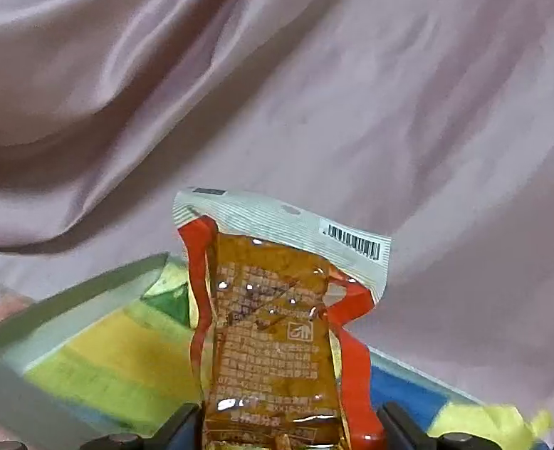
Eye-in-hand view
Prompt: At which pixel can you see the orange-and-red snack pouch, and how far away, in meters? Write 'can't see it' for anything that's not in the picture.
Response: (278, 352), 0.15 m

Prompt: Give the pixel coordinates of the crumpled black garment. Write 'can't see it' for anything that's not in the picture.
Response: can't see it

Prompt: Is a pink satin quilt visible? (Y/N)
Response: Y

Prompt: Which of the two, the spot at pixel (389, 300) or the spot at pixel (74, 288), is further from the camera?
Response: spot at pixel (389, 300)

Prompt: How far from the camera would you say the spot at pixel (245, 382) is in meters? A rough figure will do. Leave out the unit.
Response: 0.14

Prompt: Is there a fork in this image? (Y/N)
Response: N

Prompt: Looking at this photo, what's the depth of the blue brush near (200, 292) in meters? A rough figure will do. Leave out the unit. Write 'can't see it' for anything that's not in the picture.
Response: can't see it

